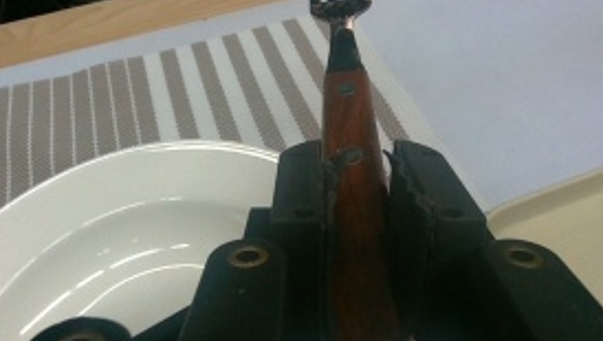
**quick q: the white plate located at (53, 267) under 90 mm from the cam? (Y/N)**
N

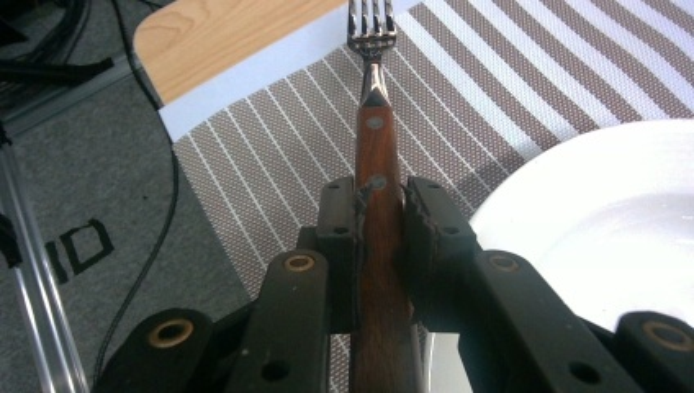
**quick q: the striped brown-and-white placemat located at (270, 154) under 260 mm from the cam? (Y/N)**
Y

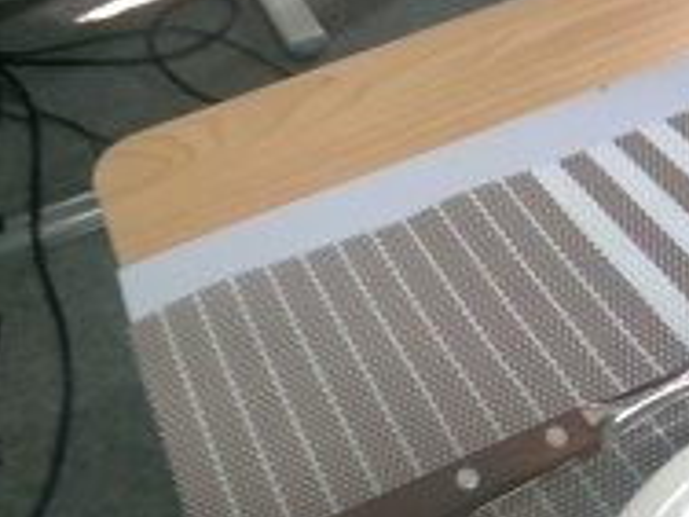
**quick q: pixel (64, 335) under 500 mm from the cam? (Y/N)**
N

